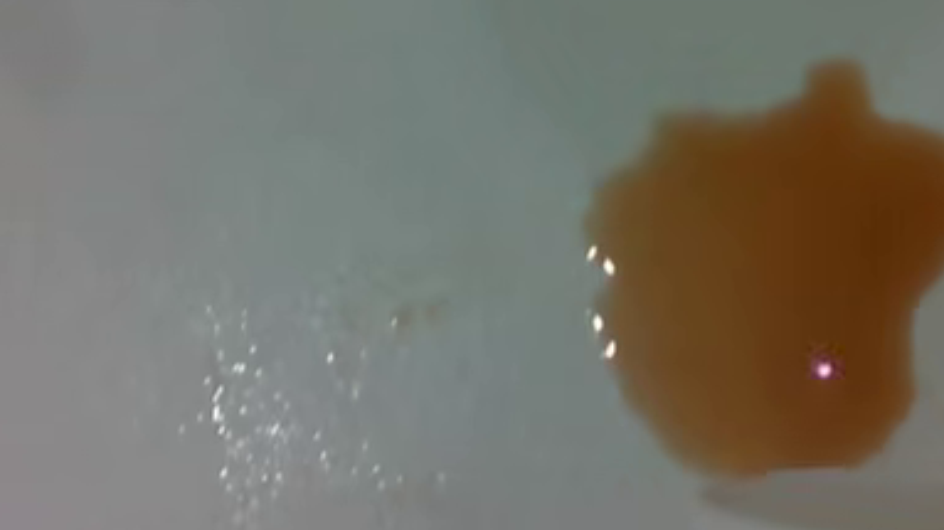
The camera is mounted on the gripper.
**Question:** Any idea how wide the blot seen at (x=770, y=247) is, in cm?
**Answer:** 5

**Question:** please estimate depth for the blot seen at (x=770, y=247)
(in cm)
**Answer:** 21

